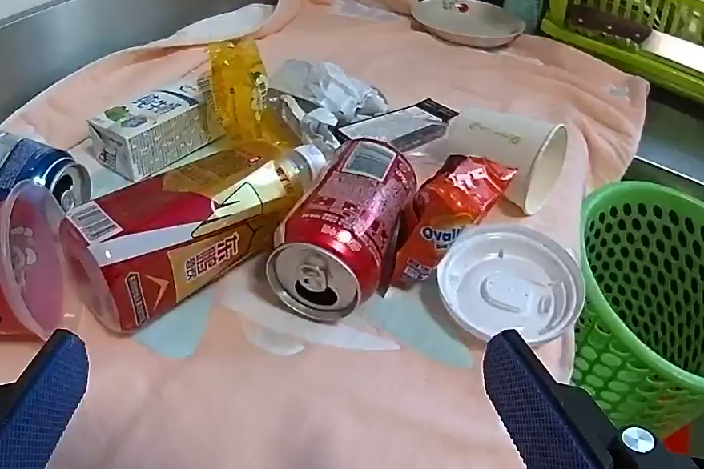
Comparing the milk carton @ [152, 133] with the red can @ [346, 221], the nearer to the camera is the red can.
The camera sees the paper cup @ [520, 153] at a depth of 33.5 centimeters.
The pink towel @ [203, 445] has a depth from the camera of 21.3 centimeters.
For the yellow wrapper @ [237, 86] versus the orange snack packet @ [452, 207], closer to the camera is the orange snack packet.
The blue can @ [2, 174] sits 29.8 centimeters from the camera.
